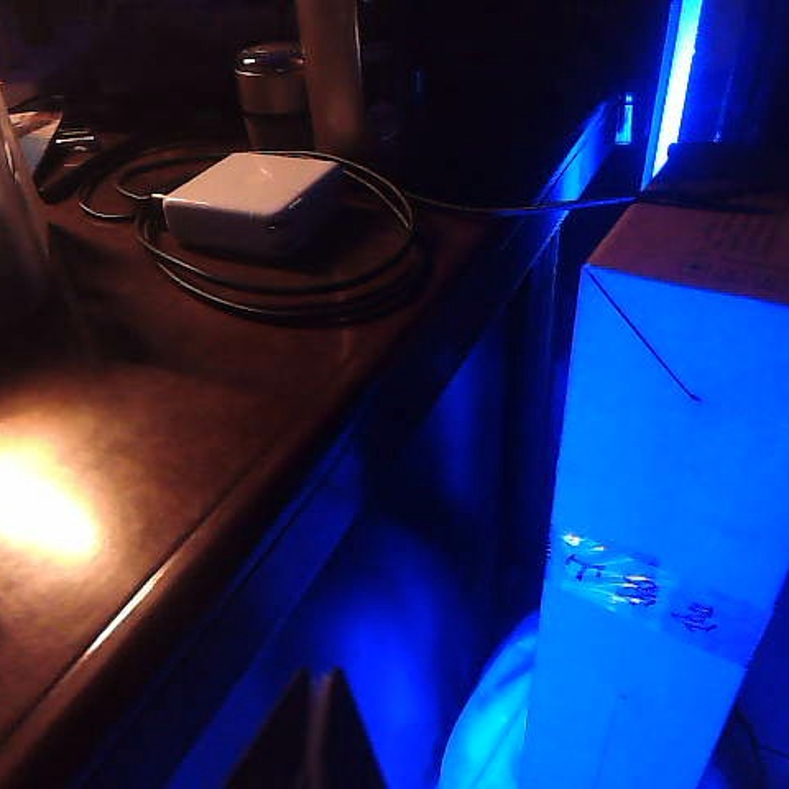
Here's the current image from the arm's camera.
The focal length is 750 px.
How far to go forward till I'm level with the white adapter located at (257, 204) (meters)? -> 0.336 meters.
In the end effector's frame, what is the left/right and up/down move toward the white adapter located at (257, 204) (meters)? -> 0.070 meters to the left, 0.044 meters down.
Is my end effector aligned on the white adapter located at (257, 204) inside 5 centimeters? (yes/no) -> No.
